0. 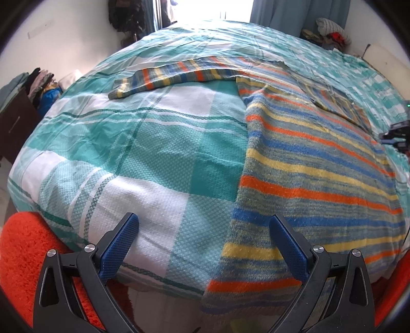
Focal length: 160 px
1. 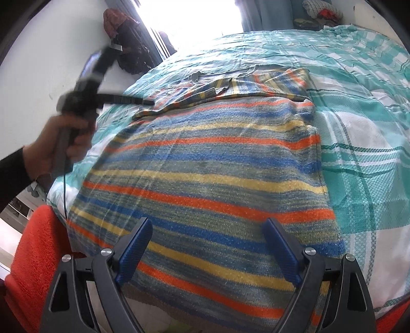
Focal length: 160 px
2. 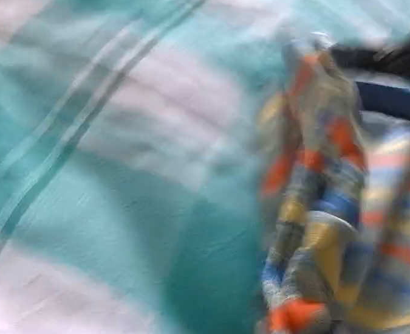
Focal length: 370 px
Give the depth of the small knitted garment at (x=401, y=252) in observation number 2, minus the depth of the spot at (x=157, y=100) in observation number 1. -0.175 meters.
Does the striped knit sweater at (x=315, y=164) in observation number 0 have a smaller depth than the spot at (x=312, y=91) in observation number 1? Yes.
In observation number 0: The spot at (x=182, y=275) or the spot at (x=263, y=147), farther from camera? The spot at (x=263, y=147).
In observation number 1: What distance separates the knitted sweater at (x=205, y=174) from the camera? 0.157 meters.
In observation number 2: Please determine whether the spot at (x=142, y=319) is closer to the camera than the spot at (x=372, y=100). Yes.
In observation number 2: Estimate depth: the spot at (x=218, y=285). 0.162 meters.
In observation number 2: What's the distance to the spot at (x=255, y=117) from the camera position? 0.245 meters.
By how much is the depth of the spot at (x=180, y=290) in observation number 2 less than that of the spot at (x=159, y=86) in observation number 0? 0.074 meters.
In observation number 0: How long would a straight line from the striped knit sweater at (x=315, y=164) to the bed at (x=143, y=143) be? 0.183 meters.
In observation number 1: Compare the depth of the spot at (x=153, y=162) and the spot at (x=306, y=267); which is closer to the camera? The spot at (x=306, y=267).
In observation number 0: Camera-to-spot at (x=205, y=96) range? 0.203 meters.
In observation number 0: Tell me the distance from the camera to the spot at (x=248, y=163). 0.130 meters.
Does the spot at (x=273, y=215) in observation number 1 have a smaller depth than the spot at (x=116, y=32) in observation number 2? Yes.
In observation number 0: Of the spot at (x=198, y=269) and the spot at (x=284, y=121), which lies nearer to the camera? The spot at (x=198, y=269).
